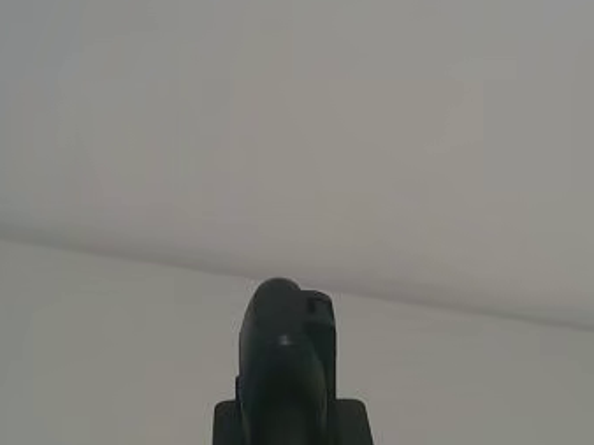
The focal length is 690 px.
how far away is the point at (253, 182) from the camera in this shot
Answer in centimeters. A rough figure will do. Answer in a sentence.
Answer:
Seen from the camera, the point at (253, 182) lies at a depth of 63 centimeters.
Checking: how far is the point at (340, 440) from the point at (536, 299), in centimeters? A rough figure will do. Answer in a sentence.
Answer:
Measured point to point, the point at (340, 440) and the point at (536, 299) are 48 centimeters apart.
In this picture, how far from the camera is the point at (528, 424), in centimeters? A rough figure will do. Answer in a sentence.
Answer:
The camera sees the point at (528, 424) at a depth of 43 centimeters.
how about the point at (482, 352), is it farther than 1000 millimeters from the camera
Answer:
No
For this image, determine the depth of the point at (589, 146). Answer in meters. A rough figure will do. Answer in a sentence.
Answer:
Seen from the camera, the point at (589, 146) lies at a depth of 0.54 meters.
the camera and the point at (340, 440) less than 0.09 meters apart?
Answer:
No
